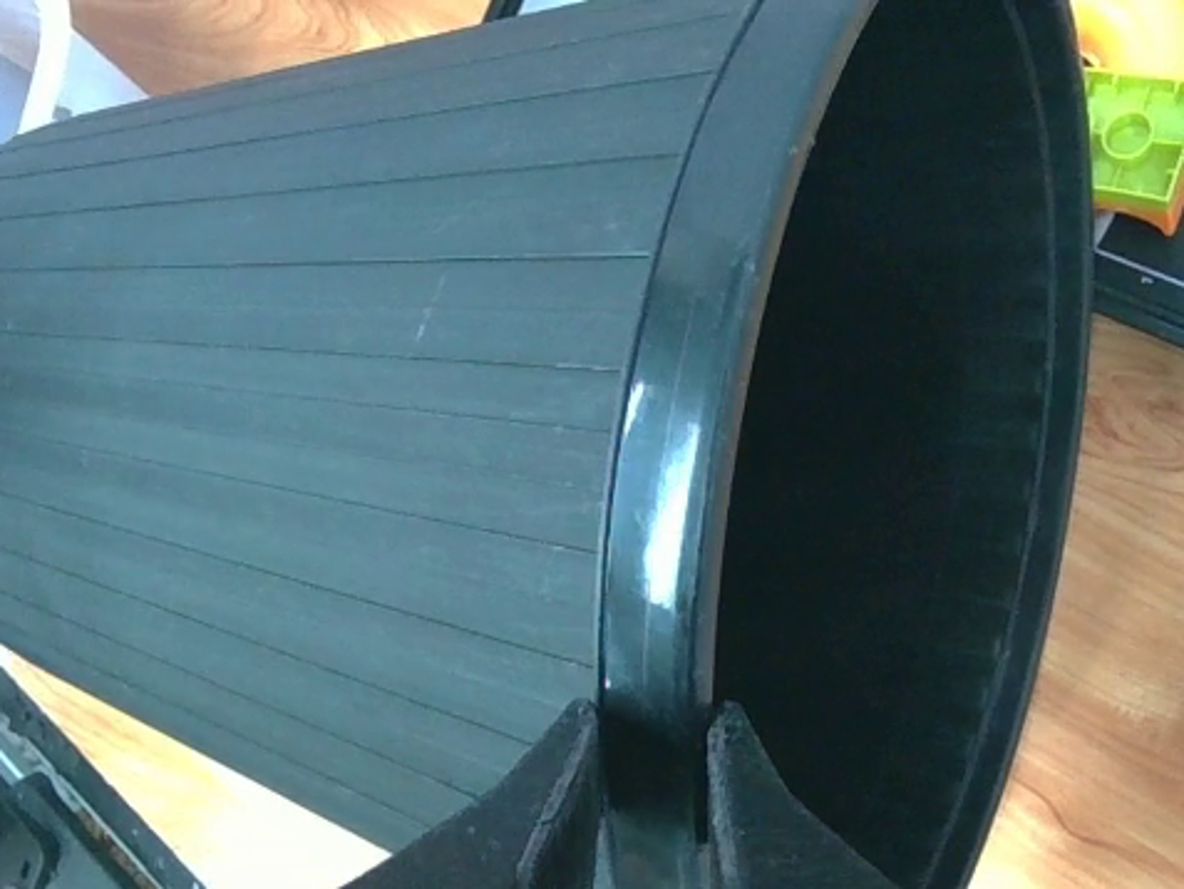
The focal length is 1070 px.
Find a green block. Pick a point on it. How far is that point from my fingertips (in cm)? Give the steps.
Where the fingertips would meet: at (655, 725), depth ≈ 14.9 cm
Green block: at (1150, 112), depth ≈ 28.4 cm
Forward = object depth - fingertip depth = 28.4 - 14.9 = 13.5 cm
Right of the fingertips ≈ 12.7 cm
Down from the fingertips ≈ -14.6 cm
Distance = sqrt(forward^2 + right^2 + down^2) = sqrt(13.5^2 + 12.7^2 + (-14.6)^2) = 23.6 cm
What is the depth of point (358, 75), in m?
0.19
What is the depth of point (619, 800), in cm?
14.0
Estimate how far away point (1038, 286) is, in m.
0.25
